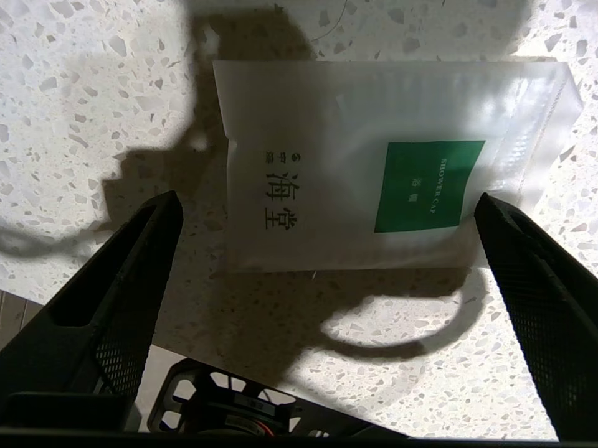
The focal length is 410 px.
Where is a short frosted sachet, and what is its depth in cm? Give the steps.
Pixel: (335, 161)
Edges: (226, 166), (550, 164)
Size in pixels = sqrt((550 - 226)^2 + (166 - 164)^2) = 324 px
Physical size: about 9.6 cm
Depth = focal length * physical size / size in pixels = 410 * 9.6 / 324 = 12.1 cm
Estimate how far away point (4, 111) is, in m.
0.121
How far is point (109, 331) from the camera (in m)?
0.078
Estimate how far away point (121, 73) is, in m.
0.115
